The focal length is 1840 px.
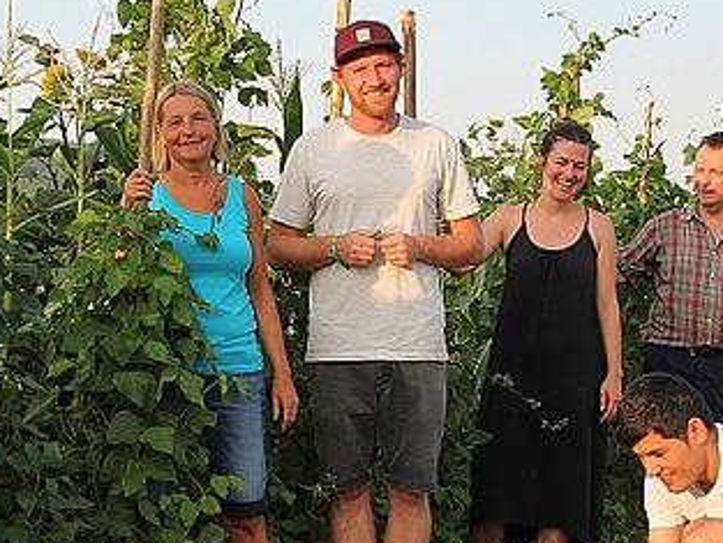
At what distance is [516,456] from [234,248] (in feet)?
5.28

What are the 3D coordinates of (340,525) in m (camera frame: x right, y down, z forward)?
(-0.06, 0.79, 5.73)

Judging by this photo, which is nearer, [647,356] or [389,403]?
[389,403]

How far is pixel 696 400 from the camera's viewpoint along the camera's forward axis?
450 centimetres

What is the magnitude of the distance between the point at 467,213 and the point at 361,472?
0.88 m

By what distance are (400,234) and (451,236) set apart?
0.77 feet

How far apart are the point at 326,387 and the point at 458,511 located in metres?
1.14

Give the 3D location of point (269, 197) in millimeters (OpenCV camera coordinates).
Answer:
(-310, -248, 6188)

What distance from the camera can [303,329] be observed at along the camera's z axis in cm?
612

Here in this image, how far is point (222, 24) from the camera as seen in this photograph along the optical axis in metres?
6.02

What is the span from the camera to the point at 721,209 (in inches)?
277

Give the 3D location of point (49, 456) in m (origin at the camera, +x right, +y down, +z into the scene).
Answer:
(-0.86, 0.51, 5.06)

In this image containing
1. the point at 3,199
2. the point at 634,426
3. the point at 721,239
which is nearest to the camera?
the point at 634,426

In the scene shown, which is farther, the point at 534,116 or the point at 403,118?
the point at 534,116

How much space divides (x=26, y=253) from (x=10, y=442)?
0.64 metres

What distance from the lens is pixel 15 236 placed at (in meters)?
5.59

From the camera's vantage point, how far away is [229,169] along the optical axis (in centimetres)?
579

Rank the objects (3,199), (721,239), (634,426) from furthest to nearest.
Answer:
(721,239), (3,199), (634,426)

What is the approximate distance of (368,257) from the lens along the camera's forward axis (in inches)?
219

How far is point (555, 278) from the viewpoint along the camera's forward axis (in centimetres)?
638

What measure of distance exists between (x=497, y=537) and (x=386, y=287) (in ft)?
4.16

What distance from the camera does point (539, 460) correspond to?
6.40 metres
